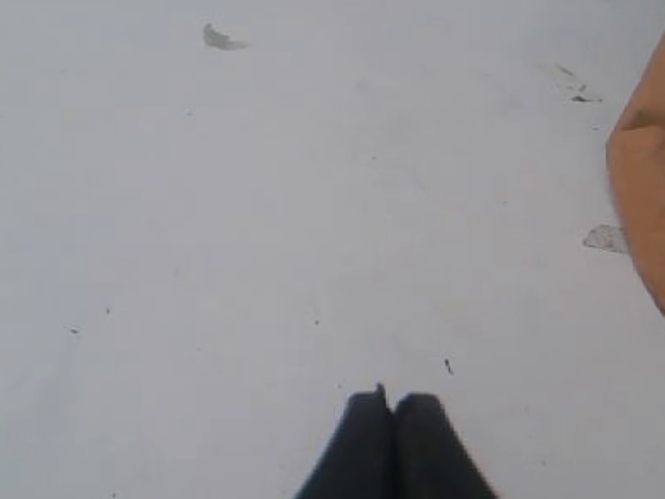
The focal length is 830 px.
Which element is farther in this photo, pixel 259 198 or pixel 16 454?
pixel 259 198

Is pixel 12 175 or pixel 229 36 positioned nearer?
pixel 12 175

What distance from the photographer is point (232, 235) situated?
0.367 metres

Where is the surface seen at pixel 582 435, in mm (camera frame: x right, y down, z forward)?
(93, 69, 305)

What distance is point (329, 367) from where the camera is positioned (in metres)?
0.315

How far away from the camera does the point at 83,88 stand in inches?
17.43

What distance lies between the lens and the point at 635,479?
293mm

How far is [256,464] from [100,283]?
0.342ft

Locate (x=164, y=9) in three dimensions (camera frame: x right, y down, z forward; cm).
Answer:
(-10.4, -15.0, 52.5)

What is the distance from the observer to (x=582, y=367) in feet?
1.088

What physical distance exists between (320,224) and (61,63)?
183 millimetres

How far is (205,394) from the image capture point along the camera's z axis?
0.300 m

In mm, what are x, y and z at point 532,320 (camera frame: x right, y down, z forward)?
(85, 30, 349)

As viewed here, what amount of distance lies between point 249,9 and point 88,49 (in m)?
0.114

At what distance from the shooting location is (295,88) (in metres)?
0.471

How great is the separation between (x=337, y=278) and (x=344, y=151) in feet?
0.319

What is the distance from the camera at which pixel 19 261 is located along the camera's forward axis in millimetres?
340

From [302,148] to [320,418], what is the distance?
0.562ft

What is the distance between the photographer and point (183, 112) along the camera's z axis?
437mm

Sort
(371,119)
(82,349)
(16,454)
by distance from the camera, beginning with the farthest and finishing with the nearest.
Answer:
1. (371,119)
2. (82,349)
3. (16,454)

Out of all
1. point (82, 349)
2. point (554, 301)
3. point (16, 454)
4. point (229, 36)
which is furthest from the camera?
point (229, 36)

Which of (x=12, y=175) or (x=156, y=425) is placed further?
(x=12, y=175)
